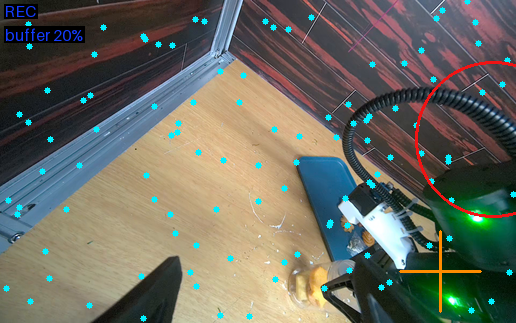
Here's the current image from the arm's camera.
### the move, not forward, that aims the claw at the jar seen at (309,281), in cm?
7.6 cm right, then 21.7 cm down

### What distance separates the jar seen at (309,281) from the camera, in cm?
30.5 cm

